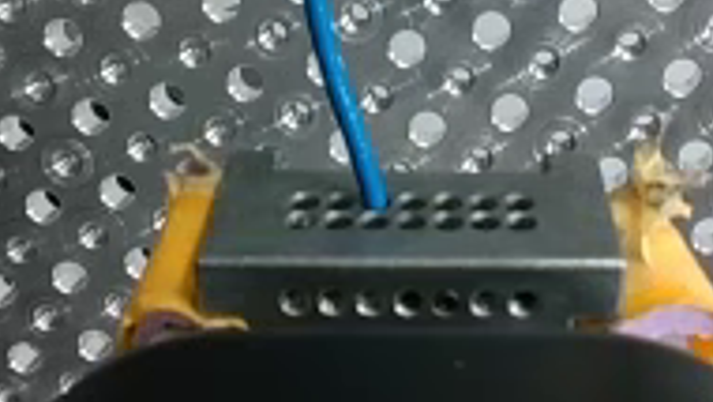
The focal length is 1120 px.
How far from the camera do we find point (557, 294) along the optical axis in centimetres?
11.0

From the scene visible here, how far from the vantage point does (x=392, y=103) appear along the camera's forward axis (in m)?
0.27

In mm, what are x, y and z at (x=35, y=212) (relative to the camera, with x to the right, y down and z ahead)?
(-82, 3, 291)

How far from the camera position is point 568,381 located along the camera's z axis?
8.1 centimetres

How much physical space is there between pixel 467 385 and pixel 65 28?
213 mm

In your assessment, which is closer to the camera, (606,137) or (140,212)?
(606,137)

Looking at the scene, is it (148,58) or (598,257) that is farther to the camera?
(148,58)

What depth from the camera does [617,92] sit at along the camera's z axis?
25.7 centimetres

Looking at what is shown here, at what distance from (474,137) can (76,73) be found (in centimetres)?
9.7

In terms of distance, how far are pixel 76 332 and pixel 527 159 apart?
0.419 ft

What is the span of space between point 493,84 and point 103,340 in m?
0.12

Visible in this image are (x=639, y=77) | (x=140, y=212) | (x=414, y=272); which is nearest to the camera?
(x=414, y=272)

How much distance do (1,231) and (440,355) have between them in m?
0.23

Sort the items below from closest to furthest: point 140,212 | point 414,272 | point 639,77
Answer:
point 414,272
point 639,77
point 140,212

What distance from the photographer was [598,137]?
262mm

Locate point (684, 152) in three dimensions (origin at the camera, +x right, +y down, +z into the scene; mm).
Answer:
(77, -11, 260)

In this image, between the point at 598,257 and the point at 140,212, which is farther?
the point at 140,212

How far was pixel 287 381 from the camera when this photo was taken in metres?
0.08

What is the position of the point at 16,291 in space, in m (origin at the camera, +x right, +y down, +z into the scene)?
(-0.089, 0.023, 0.300)

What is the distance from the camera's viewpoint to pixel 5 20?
27.3 cm

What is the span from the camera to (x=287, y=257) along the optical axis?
0.11 m

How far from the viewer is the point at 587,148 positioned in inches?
10.38

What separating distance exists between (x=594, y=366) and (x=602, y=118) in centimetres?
18.4
